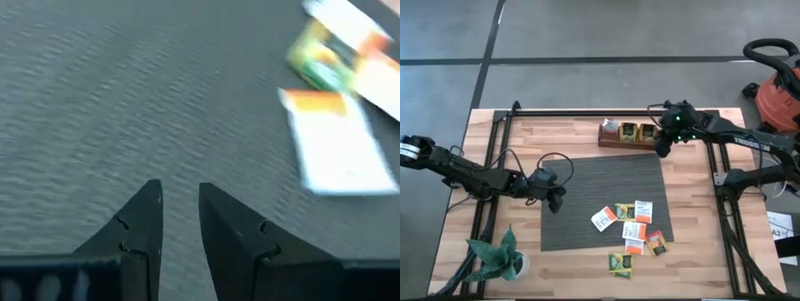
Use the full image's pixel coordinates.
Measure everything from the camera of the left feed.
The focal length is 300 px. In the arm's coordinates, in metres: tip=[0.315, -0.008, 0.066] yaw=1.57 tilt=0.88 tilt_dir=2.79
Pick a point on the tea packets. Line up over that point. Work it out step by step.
Tea packets: at (340, 139)
Spot straight below the gripper: (131, 225)
Gap right in the image ≈ 0.160 m
Gap up in the image ≈ 0.073 m
Image right, in the arm's axes = (cos(yaw), sin(yaw)) = (cos(1.57), sin(1.57)) = (0.001, 1.000)
Image up, in the arm's axes = (-sin(yaw), cos(yaw)) = (-1.000, 0.001)
Move = gap right × image right + gap up × image up = 0.160 × (0.001, 1.000) + 0.073 × (-1.000, 0.001) = (-0.073, 0.160) m
Target = tip + move = (0.315, -0.008) + (-0.073, 0.160) = (0.242, 0.152) m
Distance to move = √((-0.073)² + 0.160²) = 0.176 m
Lined up before the move (within 0.02 m)? 0.176 ≥ 0.02, so no
